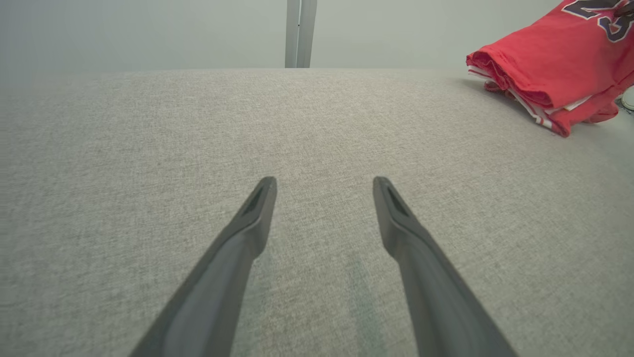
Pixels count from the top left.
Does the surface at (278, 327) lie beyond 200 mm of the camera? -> No.
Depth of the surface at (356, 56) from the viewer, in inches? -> Looks like 28.2 in.
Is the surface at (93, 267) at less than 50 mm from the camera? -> No.
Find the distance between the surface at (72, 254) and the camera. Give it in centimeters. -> Depth: 10.9 cm.
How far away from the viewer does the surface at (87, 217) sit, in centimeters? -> Roughly 12.4 cm from the viewpoint.
